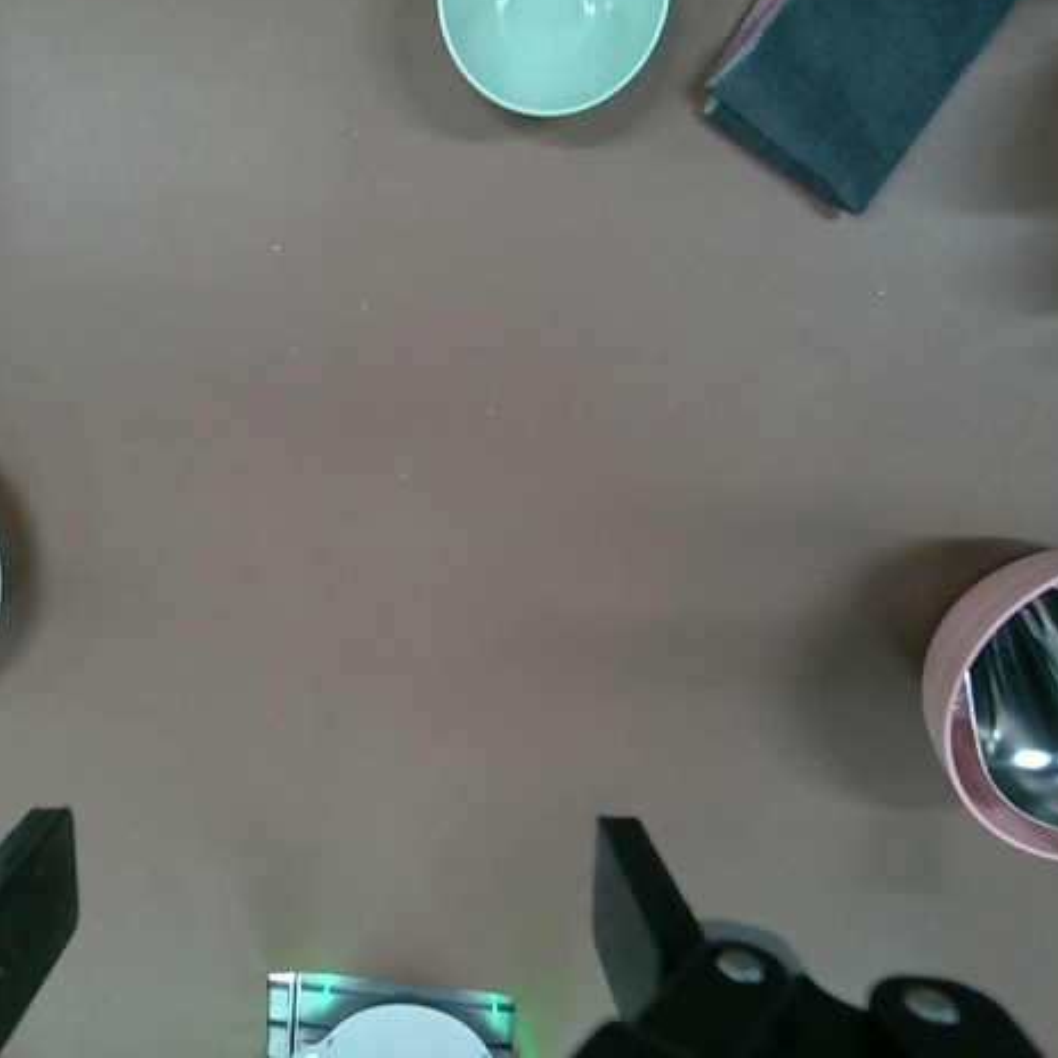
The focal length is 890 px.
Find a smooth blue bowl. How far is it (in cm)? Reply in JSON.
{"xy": [548, 37], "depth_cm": 49.9}
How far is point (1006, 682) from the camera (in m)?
0.546
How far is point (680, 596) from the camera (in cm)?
59.5
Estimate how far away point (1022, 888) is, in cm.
64.0
